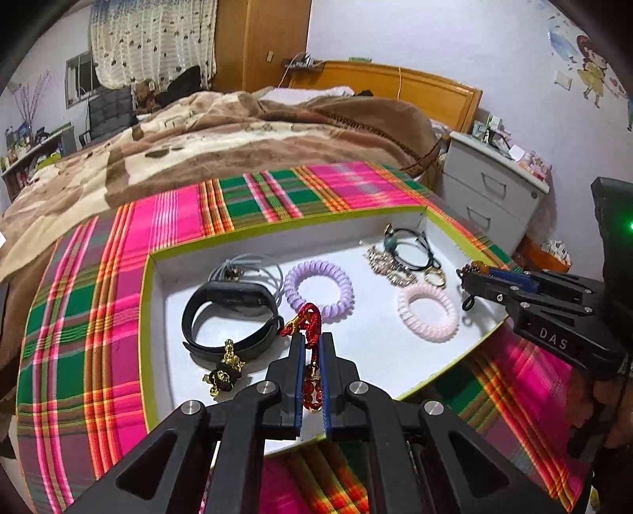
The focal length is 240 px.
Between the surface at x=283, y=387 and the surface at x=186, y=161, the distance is 61 centimetres.
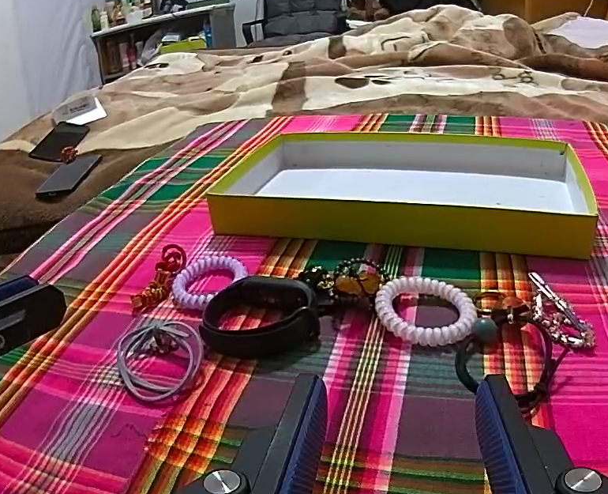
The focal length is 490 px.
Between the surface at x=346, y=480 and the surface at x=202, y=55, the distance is 173 centimetres.
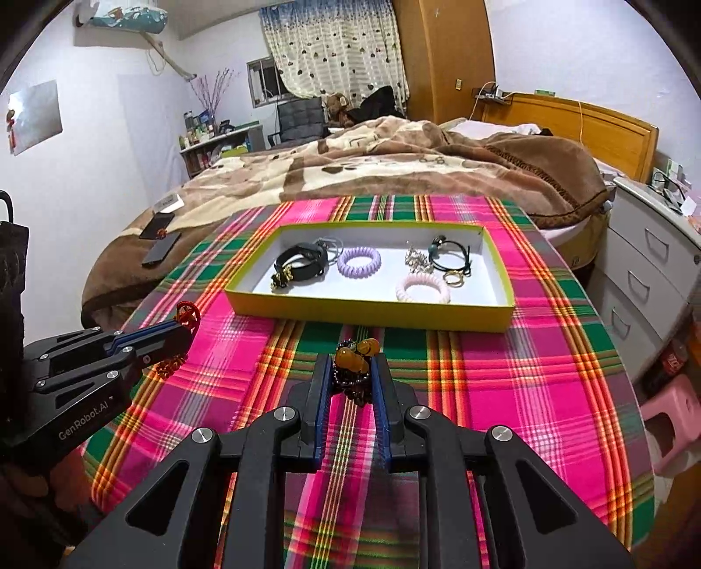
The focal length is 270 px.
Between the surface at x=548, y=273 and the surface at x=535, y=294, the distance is 6 centimetres.
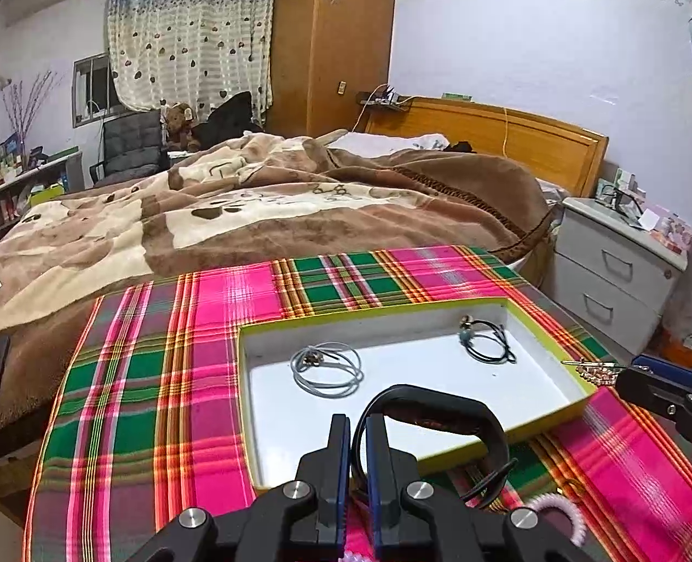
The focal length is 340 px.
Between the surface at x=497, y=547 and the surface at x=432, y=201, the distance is 95 centimetres.
